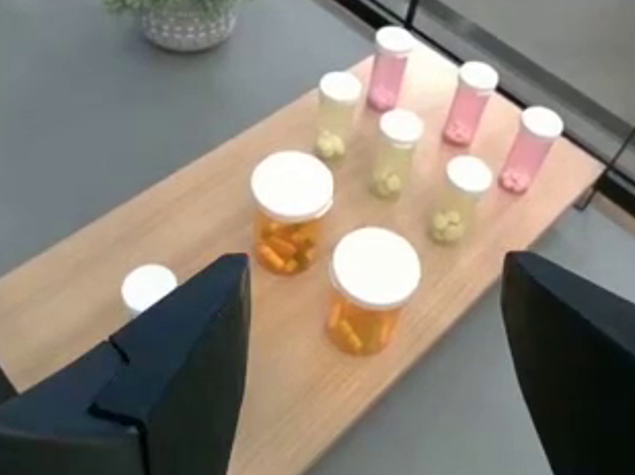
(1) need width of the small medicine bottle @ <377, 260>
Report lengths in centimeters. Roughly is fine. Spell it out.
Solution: four centimetres
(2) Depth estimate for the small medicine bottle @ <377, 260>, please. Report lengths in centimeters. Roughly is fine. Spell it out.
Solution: thirty-four centimetres
